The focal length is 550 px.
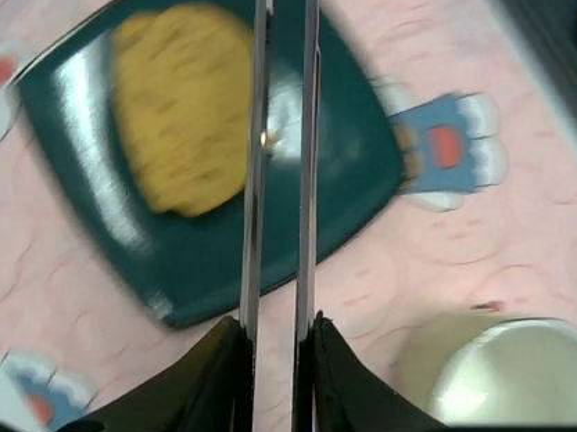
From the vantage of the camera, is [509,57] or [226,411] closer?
[226,411]

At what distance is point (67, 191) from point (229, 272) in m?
0.104

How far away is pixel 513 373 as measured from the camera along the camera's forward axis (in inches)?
8.36

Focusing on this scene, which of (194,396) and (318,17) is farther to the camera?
(318,17)

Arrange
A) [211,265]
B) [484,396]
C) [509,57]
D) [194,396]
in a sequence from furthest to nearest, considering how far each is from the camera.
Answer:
1. [509,57]
2. [211,265]
3. [484,396]
4. [194,396]

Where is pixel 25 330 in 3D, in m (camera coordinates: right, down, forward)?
(-0.160, 0.070, 0.327)

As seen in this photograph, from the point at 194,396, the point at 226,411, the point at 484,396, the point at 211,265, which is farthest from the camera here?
the point at 211,265

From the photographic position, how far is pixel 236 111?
300 mm

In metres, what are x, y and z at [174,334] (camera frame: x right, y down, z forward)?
(-0.069, 0.072, 0.325)

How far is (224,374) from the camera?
11.2 centimetres

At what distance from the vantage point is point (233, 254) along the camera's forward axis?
310 millimetres

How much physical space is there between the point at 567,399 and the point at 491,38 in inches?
8.55

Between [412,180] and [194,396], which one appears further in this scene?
[412,180]

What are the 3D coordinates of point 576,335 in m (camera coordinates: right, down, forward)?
(0.116, 0.048, 0.212)

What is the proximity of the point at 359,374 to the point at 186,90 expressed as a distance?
0.767ft

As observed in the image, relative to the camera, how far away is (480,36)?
333mm

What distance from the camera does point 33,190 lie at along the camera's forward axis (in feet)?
1.094

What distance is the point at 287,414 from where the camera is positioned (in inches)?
12.60

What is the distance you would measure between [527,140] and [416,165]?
0.225 ft

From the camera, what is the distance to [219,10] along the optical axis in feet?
1.046

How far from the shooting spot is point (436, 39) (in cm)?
33.3

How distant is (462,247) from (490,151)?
6.0 cm

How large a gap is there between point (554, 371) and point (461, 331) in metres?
0.040
